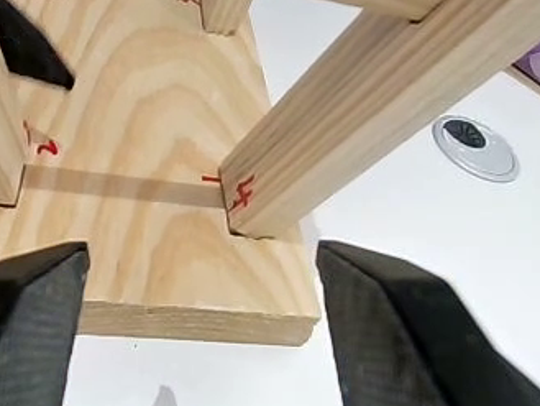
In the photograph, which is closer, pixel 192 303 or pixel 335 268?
pixel 335 268

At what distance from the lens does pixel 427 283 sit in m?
0.077

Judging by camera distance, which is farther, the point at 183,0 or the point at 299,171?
the point at 183,0

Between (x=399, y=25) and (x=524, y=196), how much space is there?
231mm

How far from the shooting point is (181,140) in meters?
0.209

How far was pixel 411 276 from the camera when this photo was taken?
3.11 inches

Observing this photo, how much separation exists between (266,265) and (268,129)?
49 millimetres

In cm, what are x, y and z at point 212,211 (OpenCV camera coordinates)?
(-2.2, 0.3, 19.1)

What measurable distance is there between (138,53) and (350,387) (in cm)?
19.8

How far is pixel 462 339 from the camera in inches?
2.65

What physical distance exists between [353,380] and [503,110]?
34.0 centimetres

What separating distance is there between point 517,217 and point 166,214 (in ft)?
0.691

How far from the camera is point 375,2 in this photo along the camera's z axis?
0.358 ft

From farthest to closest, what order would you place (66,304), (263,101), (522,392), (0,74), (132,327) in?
(263,101) > (132,327) > (0,74) > (66,304) > (522,392)

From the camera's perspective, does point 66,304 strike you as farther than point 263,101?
No

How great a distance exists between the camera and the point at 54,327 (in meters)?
0.082

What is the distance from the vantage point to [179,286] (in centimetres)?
16.6

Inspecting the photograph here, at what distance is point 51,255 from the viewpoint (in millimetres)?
90

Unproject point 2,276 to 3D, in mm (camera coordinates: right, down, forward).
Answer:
(-42, 12, 73)

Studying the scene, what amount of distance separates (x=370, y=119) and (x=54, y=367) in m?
0.095

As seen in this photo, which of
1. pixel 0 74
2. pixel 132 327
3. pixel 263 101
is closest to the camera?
pixel 0 74

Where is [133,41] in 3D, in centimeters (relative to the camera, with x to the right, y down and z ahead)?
(-6.7, -7.9, 24.2)

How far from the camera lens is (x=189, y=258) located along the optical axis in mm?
174
